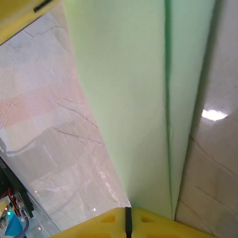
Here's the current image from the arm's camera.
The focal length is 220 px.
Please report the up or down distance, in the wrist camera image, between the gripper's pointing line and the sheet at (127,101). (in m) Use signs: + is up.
0.051

